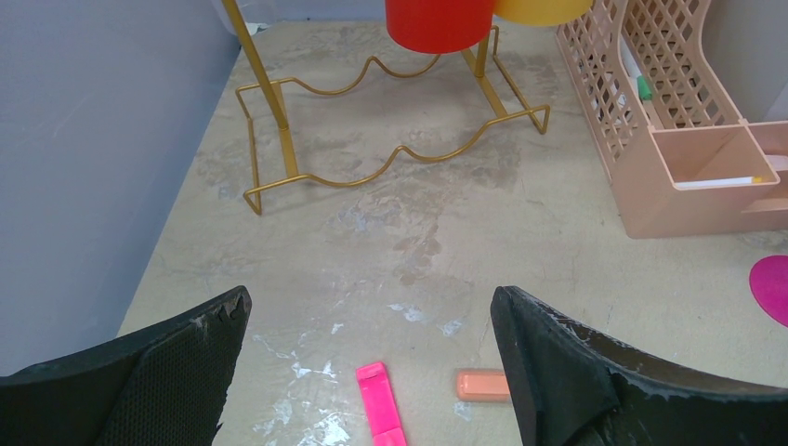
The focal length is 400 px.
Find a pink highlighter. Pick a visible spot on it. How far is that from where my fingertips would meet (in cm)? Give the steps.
Where the fingertips would meet: pixel (378, 294), depth ≈ 14.8 cm
Pink highlighter: pixel (370, 375), depth ≈ 33.8 cm
Ahead = object depth - fingertip depth = 33.8 - 14.8 = 19.0 cm
Right of the fingertips ≈ -1.7 cm
Down from the fingertips ≈ 10.1 cm
Total distance = sqrt(ahead^2 + right^2 + down^2) = sqrt(19.0^2 + (-1.7)^2 + 10.1^2) = 21.6 cm
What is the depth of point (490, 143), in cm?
46.9
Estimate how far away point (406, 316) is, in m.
0.38
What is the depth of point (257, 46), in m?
0.59
